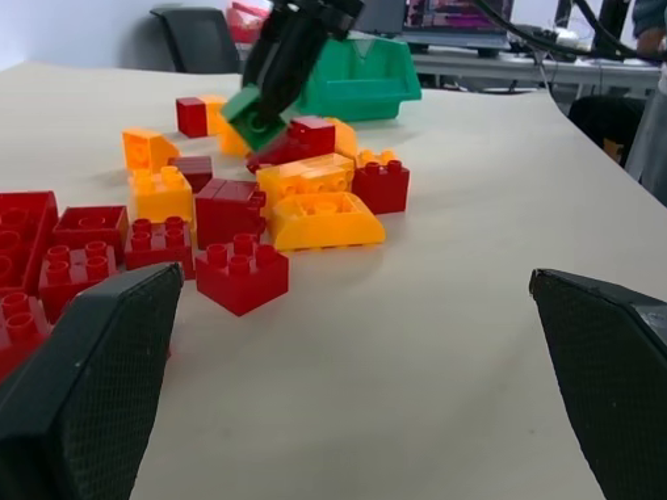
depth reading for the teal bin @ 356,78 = 59.6 centimeters
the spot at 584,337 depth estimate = 8.6 centimeters
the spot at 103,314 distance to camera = 7.1 centimeters
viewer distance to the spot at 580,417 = 8.6 centimeters
